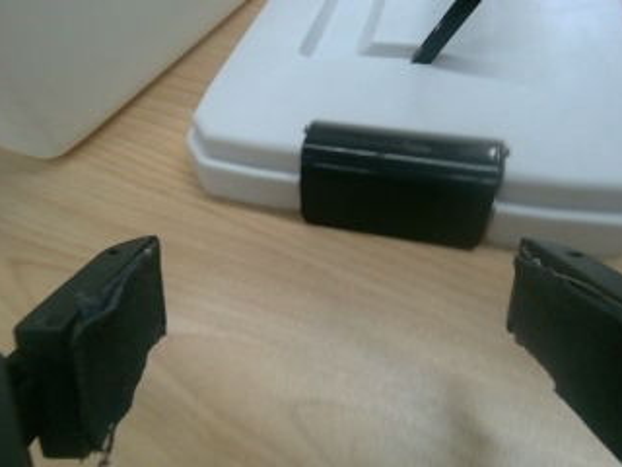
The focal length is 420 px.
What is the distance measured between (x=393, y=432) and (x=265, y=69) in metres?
0.152

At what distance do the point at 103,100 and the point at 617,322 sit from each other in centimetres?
22.1

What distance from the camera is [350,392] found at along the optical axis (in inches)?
5.05

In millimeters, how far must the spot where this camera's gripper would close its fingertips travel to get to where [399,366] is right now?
45

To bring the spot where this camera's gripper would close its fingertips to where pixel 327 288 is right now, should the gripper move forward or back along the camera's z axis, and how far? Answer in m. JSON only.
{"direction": "forward", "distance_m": 0.037}

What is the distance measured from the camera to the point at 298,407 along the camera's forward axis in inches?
4.98

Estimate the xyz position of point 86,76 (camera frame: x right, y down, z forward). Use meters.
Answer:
(-0.105, -0.073, 0.194)

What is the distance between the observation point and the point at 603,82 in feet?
0.536

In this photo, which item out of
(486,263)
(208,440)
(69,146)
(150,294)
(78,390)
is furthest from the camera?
(69,146)

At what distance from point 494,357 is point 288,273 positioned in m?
0.073

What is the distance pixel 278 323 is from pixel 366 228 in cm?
4.9

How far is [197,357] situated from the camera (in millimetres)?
138

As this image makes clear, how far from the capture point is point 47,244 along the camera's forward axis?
0.565 feet

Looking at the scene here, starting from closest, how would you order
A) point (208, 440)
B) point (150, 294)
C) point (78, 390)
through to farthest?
point (78, 390) → point (150, 294) → point (208, 440)

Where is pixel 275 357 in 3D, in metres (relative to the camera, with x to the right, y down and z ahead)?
(-0.012, 0.040, 0.136)

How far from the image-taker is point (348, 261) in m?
0.156

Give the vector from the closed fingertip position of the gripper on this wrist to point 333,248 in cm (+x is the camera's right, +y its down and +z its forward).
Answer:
(0.3, -0.1, 4.7)

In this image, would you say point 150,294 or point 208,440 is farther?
point 208,440

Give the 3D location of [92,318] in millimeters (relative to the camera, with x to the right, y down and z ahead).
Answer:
(-34, 13, 65)

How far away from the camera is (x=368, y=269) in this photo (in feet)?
0.504

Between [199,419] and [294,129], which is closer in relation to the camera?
[199,419]

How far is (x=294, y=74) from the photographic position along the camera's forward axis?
0.182m

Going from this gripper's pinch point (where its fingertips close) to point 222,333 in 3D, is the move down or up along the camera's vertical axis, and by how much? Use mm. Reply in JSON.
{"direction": "down", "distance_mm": 27}

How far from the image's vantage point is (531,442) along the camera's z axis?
117mm

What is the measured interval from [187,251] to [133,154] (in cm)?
7.0

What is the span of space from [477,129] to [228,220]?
0.330 feet
